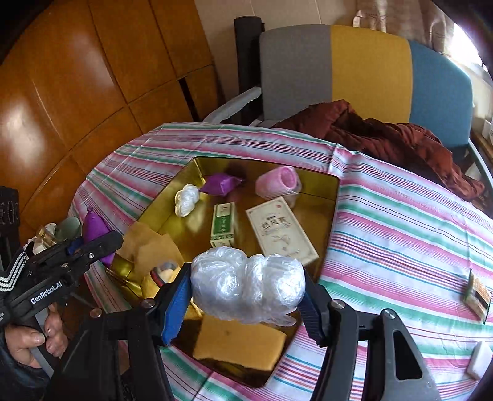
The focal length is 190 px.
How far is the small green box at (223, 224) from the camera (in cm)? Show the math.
Physical size ≈ 3.5 cm
Edge pixels: (211, 224), (235, 225)
Size in the image = √((235 - 211)² + (225 - 224)²) = 24 px
Depth = focal length × physical size / size in the image = 190 × 3.5 / 24 = 27.7 cm
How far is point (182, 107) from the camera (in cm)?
103.5
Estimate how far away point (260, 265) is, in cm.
9.4
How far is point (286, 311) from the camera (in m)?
0.085
